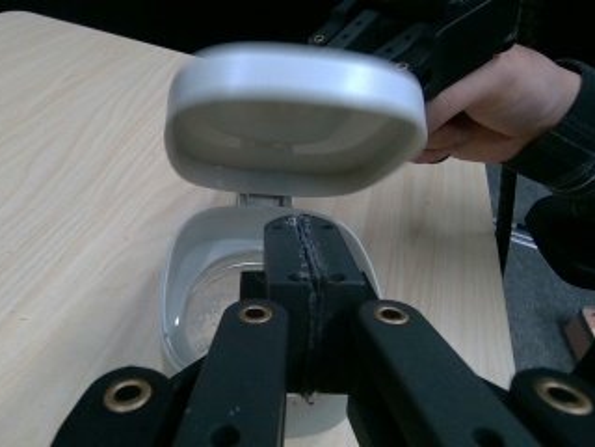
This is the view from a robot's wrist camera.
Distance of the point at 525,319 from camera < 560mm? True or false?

False

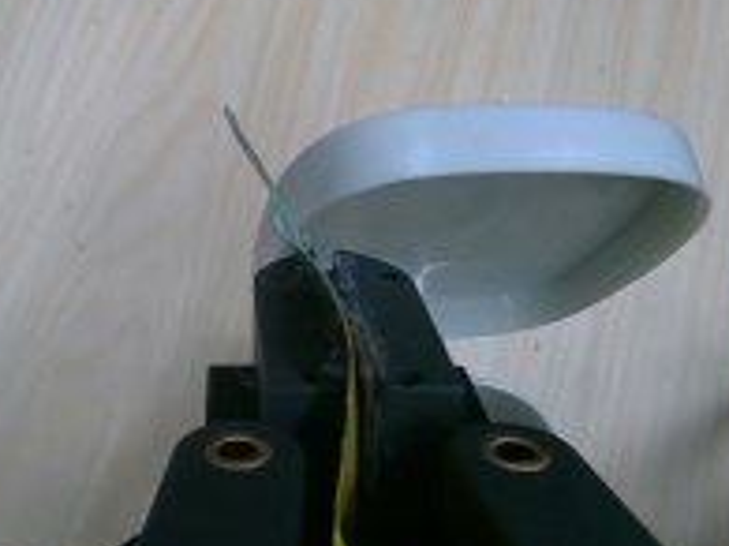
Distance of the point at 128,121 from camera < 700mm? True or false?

True

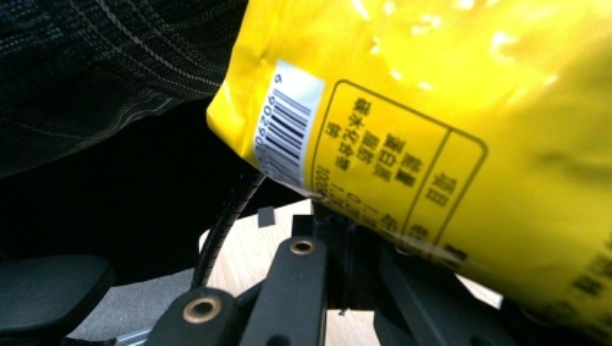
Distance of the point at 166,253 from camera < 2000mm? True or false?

True

